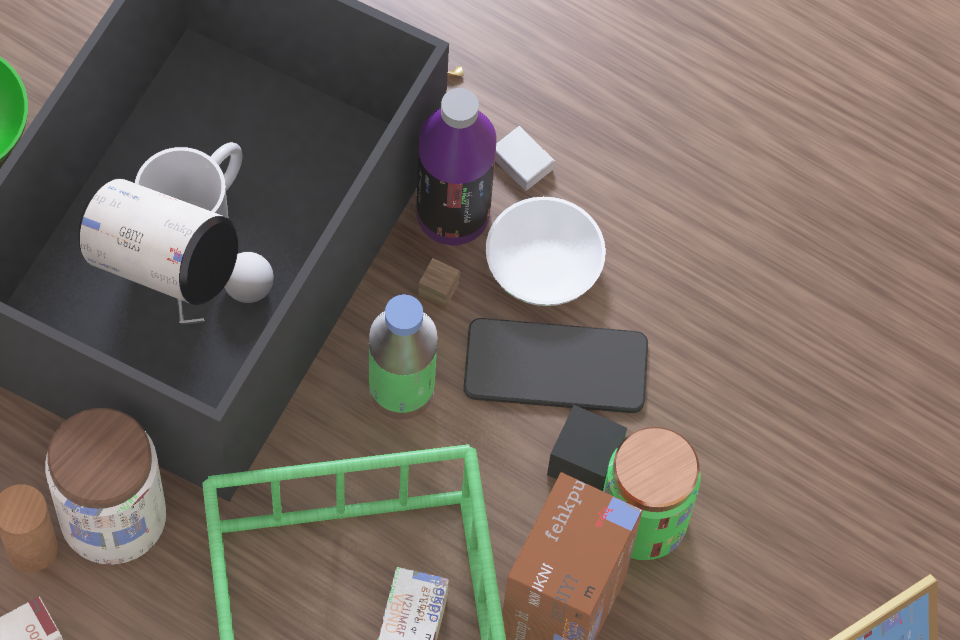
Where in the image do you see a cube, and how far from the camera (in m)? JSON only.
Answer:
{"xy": [439, 282], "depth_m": 2.327}

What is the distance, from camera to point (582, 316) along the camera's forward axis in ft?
7.702

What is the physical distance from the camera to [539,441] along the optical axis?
90.47 inches

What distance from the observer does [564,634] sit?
2128mm

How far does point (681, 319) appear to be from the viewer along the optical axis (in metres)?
2.350

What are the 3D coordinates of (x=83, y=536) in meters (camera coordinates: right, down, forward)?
(-0.313, 0.171, 2.182)

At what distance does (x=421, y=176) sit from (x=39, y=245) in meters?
0.332

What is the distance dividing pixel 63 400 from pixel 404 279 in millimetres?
311

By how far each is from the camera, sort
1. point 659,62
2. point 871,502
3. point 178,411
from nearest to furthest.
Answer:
point 178,411
point 871,502
point 659,62

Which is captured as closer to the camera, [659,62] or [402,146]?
[402,146]

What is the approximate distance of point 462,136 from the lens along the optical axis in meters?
2.229

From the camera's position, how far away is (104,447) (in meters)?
2.135

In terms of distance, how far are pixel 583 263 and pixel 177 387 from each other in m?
0.361

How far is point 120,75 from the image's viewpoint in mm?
2338

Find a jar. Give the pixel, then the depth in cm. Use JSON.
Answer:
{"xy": [656, 487], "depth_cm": 215.5}

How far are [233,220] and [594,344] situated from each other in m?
0.328

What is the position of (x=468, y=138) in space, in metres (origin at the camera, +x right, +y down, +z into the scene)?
(-0.009, -0.146, 2.232)

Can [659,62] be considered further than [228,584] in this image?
Yes

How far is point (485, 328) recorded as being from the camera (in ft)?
7.646
